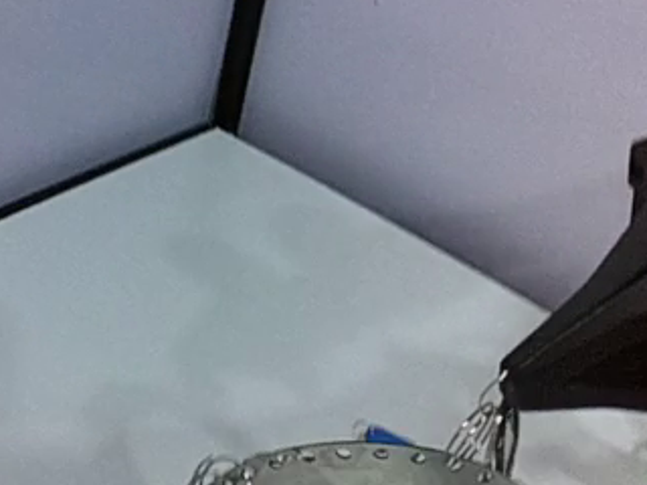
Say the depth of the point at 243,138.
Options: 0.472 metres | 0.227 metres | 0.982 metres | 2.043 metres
0.982 metres
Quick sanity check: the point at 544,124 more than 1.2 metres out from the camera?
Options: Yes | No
No
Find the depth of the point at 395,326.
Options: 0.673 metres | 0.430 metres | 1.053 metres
0.673 metres
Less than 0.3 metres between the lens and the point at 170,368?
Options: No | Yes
No
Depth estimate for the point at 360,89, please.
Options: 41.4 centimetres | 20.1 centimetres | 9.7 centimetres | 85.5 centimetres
85.5 centimetres
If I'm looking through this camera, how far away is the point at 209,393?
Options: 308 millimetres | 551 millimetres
551 millimetres
